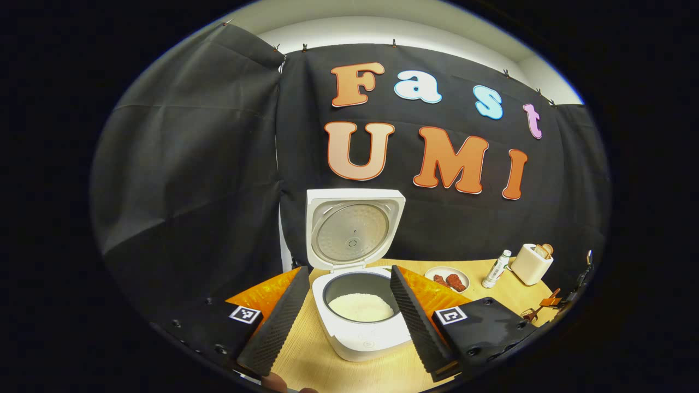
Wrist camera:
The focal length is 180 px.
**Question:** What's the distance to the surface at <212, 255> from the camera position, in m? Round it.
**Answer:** ~0.49 metres

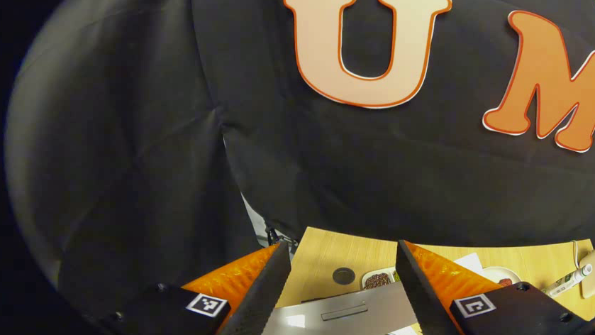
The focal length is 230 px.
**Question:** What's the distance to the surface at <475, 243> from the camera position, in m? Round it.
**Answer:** ~0.57 metres

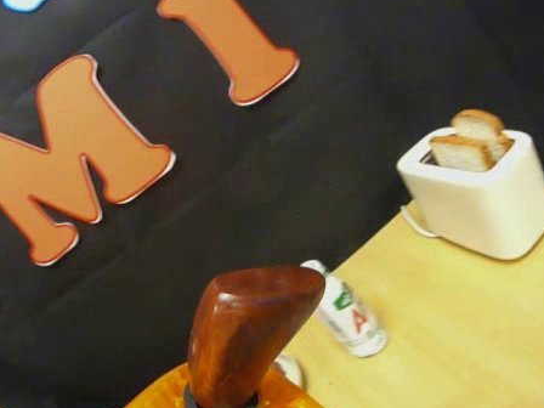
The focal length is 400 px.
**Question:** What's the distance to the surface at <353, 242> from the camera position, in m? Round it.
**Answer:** ~0.85 metres

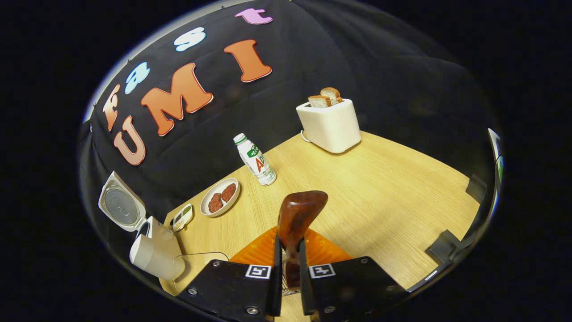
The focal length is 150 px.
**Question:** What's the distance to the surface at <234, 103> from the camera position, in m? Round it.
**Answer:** ~0.60 metres

